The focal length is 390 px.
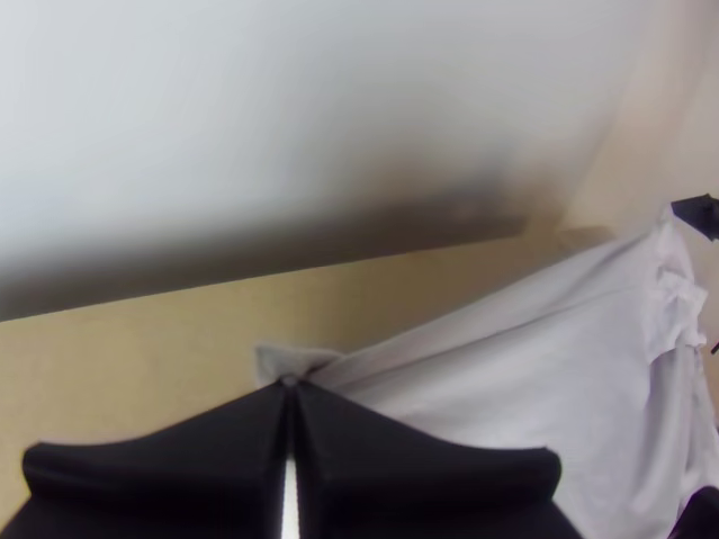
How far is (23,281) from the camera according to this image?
386 millimetres

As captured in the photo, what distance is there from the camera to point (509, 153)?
0.743 metres

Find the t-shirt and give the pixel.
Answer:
[496, 384]

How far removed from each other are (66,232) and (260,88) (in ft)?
1.003

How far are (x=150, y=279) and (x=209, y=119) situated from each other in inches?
10.16

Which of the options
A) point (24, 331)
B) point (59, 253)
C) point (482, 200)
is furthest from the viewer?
point (482, 200)

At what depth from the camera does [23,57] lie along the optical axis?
233 mm

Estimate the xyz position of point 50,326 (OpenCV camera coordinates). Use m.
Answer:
(-0.234, 0.042, 0.225)

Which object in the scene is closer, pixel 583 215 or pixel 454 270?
pixel 454 270

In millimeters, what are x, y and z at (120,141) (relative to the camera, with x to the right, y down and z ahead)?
(-262, -152, 362)

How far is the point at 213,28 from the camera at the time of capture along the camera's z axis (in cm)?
33.4

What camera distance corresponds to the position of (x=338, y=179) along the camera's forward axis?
22.57 inches

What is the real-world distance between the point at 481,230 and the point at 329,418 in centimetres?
88.2

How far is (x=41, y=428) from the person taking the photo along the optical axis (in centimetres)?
17.0

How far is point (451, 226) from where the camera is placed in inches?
32.11

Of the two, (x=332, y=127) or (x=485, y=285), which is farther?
(x=332, y=127)

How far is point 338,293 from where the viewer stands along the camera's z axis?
346 mm

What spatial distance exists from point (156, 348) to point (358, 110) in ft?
1.328
